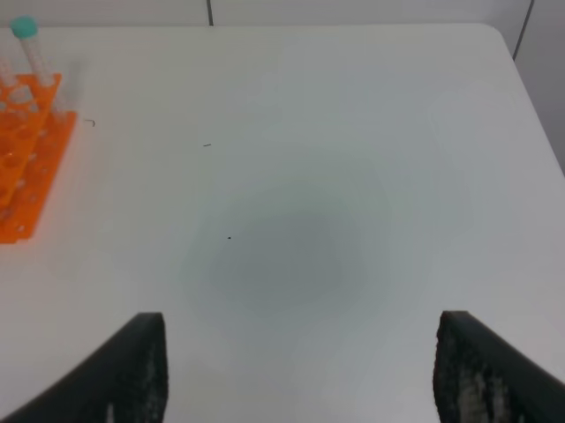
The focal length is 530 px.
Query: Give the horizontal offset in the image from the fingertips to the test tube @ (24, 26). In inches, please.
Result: left: 8.3in
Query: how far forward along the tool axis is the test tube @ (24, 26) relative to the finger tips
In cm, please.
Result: approx. 36.1cm
